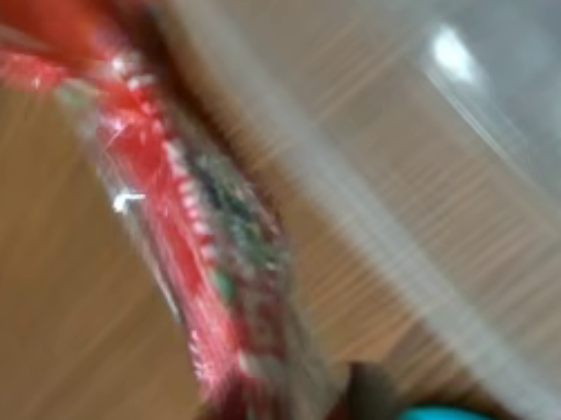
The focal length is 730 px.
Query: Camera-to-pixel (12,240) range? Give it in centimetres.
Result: 47.7 cm
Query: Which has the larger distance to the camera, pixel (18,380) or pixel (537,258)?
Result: Pixel (18,380)
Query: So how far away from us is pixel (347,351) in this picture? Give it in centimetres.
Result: 35.9 cm
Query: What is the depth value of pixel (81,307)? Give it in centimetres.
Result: 45.8 cm
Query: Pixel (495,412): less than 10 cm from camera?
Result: No
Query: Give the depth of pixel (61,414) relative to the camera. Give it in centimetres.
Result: 50.0 cm
